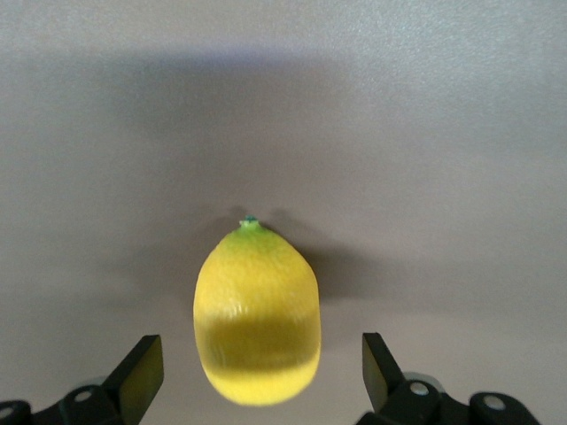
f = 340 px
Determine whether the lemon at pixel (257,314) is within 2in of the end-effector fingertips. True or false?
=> true
